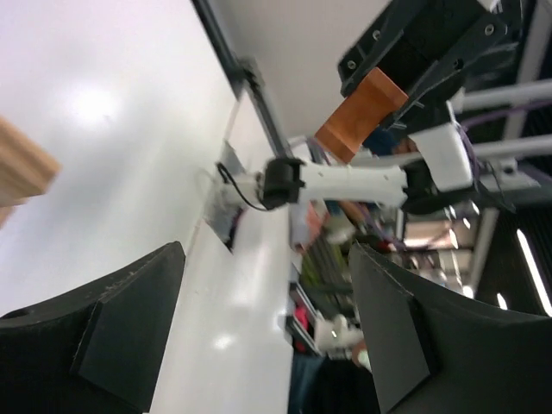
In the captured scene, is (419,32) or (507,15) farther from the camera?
(507,15)

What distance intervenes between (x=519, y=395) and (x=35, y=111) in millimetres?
410

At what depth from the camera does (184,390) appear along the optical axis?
19.80 inches

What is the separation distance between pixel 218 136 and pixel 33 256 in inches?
17.34

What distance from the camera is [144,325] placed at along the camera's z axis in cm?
10.6

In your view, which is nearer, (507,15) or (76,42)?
(507,15)

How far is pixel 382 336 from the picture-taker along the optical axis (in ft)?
0.325

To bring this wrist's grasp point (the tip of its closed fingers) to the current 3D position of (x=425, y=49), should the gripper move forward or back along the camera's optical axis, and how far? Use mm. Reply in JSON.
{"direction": "forward", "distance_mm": 116}

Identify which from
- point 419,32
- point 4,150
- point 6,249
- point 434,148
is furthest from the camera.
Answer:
point 434,148

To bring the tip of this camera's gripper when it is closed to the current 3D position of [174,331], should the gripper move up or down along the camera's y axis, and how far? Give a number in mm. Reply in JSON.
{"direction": "down", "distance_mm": 165}

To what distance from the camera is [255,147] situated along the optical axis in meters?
0.883

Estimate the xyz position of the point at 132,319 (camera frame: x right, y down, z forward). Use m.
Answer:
(-0.043, 0.033, 0.098)

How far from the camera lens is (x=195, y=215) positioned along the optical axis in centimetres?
58.7

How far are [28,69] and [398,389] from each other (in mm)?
406

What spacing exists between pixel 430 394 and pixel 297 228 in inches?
41.46

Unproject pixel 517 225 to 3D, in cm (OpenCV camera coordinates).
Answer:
(217.5, 16.5, 304.9)

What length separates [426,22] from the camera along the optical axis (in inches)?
10.19

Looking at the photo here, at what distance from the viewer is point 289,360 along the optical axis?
39.14 inches

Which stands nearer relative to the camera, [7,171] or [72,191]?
[7,171]

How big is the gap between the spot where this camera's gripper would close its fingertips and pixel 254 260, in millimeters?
664

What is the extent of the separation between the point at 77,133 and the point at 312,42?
27.34 inches

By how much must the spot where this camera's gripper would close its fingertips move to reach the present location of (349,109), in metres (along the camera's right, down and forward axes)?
(0.055, -0.086, 0.083)

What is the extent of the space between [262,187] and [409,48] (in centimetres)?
40.4

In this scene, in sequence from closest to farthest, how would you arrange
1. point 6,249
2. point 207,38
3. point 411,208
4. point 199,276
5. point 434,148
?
point 6,249
point 434,148
point 199,276
point 411,208
point 207,38

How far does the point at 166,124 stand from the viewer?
53.0cm

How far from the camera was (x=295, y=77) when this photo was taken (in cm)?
96.1

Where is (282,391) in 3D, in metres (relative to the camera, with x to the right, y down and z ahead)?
(0.009, 0.501, 0.915)
